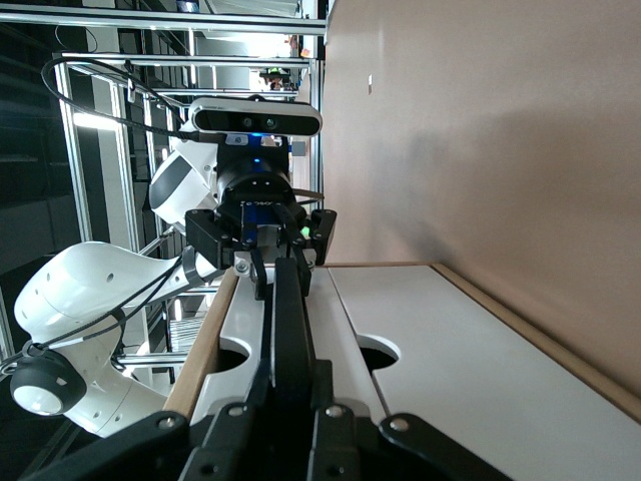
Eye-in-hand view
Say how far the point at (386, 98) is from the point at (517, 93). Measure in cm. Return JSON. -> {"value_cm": 33.2}
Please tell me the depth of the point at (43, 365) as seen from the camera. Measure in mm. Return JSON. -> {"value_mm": 472}
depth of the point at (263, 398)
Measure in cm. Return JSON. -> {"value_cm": 12.9}
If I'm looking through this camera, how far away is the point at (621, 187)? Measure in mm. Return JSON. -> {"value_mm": 177}
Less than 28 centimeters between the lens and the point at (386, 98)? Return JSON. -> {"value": false}
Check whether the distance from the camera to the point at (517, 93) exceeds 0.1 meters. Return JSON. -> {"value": true}
